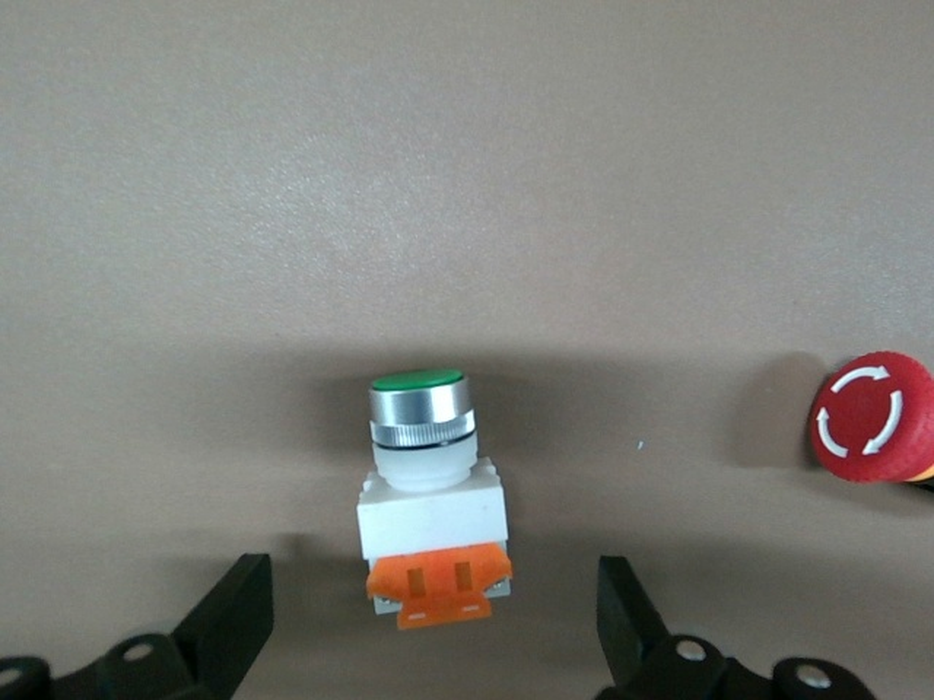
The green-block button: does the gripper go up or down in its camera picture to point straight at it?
up

